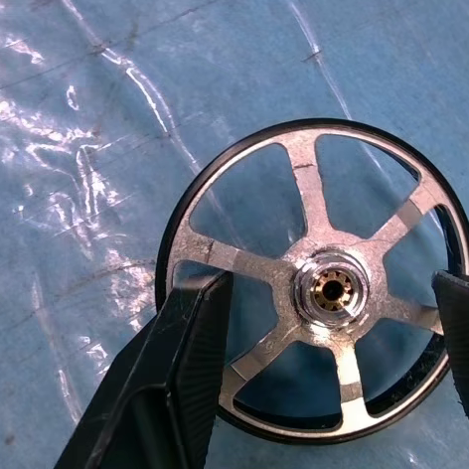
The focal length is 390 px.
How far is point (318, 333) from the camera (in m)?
0.096
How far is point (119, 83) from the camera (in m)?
0.129
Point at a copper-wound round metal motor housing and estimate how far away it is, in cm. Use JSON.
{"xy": [328, 282], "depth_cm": 9.5}
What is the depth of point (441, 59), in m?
0.156
